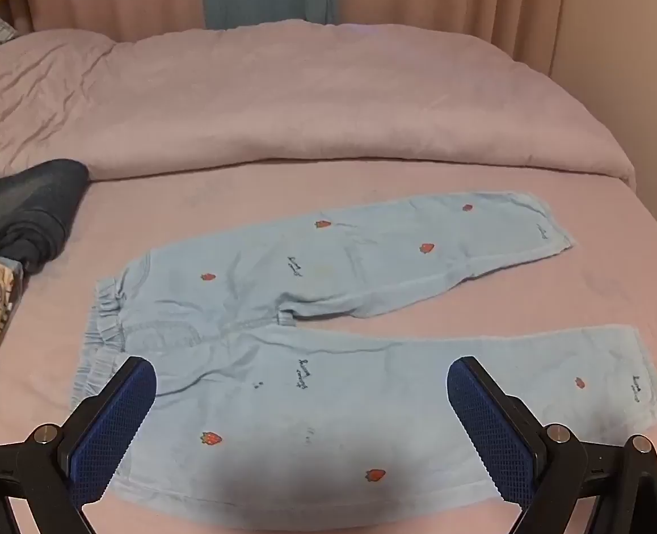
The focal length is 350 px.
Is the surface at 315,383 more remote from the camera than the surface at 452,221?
No
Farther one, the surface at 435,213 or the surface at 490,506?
The surface at 435,213
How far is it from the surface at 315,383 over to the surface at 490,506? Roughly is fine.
203 mm
